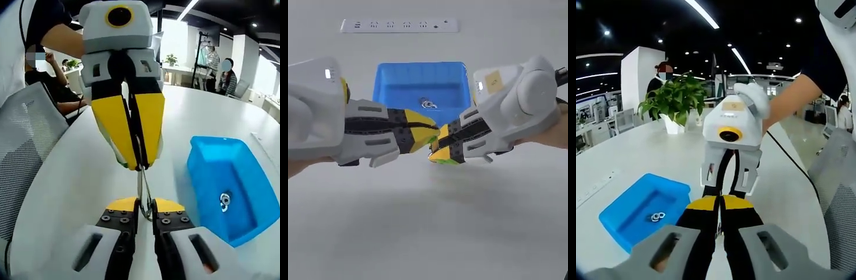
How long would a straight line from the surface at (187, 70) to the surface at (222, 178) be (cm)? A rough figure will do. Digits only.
233
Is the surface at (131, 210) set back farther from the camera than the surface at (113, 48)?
no
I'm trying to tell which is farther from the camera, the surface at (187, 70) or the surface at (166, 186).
surface at (187, 70)
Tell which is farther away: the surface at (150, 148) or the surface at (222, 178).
surface at (222, 178)
